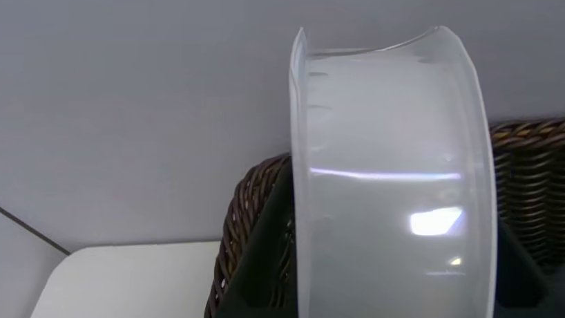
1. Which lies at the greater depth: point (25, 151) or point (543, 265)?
point (25, 151)
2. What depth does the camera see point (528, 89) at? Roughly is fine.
about 8 inches
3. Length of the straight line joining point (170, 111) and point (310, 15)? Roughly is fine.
about 4 inches
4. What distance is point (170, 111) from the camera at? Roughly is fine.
about 10 inches
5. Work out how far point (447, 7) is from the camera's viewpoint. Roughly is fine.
about 7 inches
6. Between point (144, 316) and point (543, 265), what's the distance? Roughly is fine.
about 11 inches
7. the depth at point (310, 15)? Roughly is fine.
about 7 inches
